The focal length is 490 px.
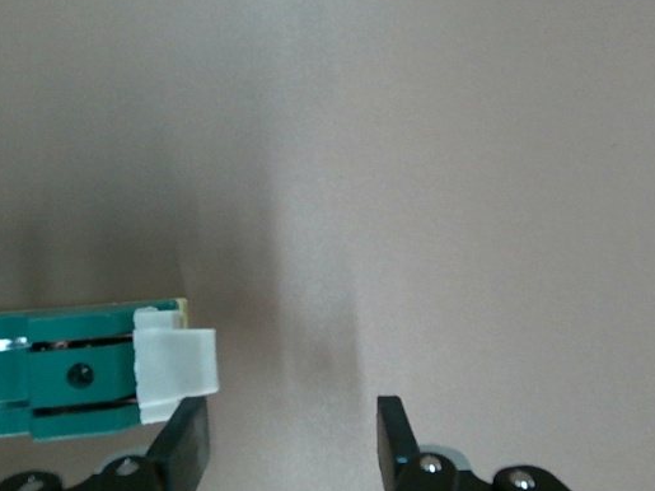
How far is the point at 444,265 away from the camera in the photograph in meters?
0.235

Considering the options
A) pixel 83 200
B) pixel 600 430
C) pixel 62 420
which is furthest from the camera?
pixel 600 430

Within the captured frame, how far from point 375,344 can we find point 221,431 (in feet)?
0.257

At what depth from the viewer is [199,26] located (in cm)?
22.5

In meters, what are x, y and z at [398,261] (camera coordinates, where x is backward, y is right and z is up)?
(-0.231, 0.033, -0.007)

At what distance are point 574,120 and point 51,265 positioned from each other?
258 mm

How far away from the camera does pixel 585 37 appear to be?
10.15 inches

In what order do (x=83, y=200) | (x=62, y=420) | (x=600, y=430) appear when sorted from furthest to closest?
1. (x=600, y=430)
2. (x=83, y=200)
3. (x=62, y=420)

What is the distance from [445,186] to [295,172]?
0.073 meters

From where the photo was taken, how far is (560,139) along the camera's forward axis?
0.250 m

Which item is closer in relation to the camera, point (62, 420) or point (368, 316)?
point (62, 420)

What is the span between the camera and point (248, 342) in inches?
8.54

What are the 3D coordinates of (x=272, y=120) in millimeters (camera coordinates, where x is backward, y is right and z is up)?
(-227, -25, 58)

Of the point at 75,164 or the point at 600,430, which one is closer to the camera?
the point at 75,164

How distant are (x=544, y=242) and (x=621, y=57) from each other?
0.359 ft

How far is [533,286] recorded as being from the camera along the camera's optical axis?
241mm

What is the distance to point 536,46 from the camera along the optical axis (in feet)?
0.829

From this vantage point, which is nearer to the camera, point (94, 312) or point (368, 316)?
point (94, 312)

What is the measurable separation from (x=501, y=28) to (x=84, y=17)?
7.85 inches

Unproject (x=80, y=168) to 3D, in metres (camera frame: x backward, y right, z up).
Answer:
(-0.212, -0.107, 0.033)

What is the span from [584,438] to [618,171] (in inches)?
5.34

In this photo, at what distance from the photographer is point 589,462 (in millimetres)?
238

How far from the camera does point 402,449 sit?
0.411 ft
